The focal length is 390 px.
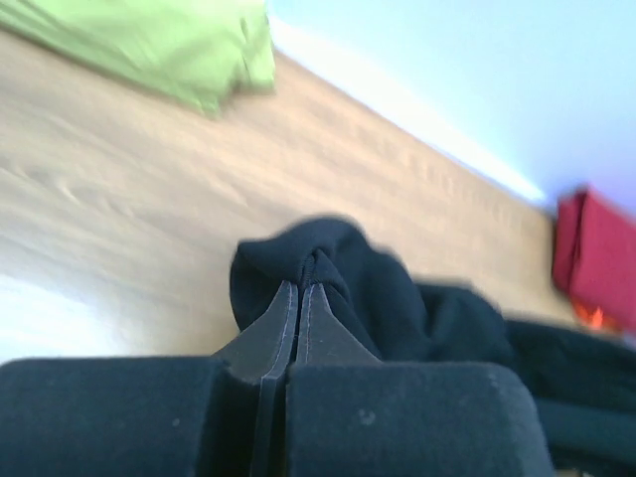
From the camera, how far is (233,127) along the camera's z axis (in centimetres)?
45.0

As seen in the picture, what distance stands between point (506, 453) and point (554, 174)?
0.760 m

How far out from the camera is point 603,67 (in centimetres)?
49.7

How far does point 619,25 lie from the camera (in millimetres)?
454

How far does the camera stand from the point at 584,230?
0.625m

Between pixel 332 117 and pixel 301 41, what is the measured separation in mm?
125

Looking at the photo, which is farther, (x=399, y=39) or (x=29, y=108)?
(x=399, y=39)

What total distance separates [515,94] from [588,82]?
89 mm

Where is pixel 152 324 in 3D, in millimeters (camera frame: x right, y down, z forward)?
(-146, 71, 337)

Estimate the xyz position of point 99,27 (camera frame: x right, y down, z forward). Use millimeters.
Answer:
(-212, -207, 370)

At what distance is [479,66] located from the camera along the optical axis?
53.2 cm

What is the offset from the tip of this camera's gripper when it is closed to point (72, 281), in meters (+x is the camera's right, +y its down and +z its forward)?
(-0.200, 0.013, 0.171)

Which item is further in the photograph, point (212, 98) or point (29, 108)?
point (212, 98)

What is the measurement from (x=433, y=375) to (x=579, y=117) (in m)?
0.678

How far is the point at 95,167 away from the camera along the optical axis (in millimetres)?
361

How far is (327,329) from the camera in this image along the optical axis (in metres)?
0.097

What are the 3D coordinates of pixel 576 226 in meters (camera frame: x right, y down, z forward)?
(0.426, -0.029, 0.640)

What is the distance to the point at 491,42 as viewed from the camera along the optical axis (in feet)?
1.642

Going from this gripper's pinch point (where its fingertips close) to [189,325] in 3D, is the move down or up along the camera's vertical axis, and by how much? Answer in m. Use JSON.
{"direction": "down", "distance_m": 0.056}

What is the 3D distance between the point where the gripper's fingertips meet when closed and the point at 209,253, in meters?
0.256

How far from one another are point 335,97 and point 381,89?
8.8 cm

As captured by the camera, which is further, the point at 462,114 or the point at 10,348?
the point at 462,114

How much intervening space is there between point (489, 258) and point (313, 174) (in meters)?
0.303

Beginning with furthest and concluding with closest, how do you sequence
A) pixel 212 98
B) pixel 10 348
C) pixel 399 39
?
pixel 399 39
pixel 212 98
pixel 10 348

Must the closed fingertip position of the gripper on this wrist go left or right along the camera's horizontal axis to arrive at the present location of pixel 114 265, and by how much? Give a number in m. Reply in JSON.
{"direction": "left", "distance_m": 0.174}

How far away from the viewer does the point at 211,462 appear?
0.133ft

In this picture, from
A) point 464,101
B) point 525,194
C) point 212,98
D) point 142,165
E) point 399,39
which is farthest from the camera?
point 525,194
